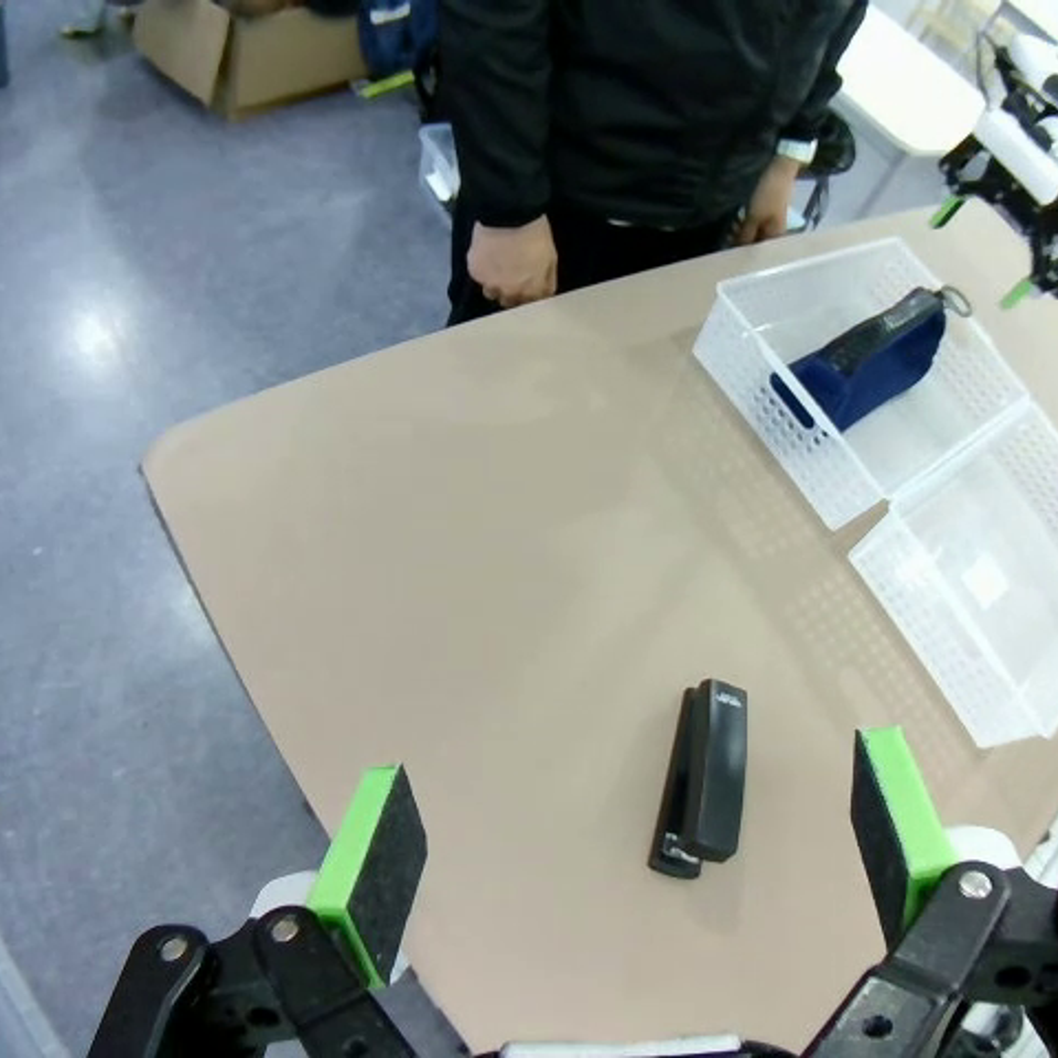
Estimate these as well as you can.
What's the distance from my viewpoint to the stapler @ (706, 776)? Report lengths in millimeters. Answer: about 434 mm
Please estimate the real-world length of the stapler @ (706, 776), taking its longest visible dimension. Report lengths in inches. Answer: about 4.8 in
